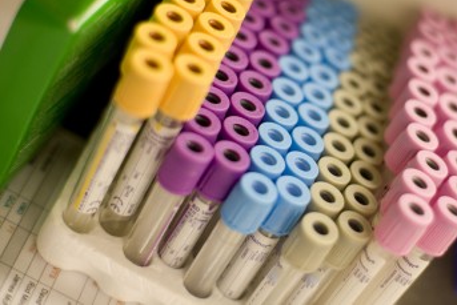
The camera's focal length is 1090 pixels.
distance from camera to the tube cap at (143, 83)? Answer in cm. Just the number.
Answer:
34.4
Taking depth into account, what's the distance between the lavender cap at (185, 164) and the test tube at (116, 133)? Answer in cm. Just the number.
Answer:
2.6
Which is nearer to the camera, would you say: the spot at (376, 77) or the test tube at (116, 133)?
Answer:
test tube at (116, 133)
